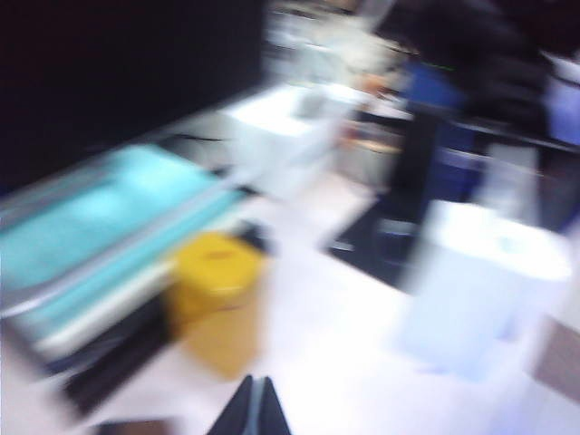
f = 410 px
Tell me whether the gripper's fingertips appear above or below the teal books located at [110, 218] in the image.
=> below
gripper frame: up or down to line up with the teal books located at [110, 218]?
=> down
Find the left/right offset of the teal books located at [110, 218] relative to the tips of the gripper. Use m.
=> 0.205 m to the left
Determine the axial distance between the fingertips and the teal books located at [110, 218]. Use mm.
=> 339 mm
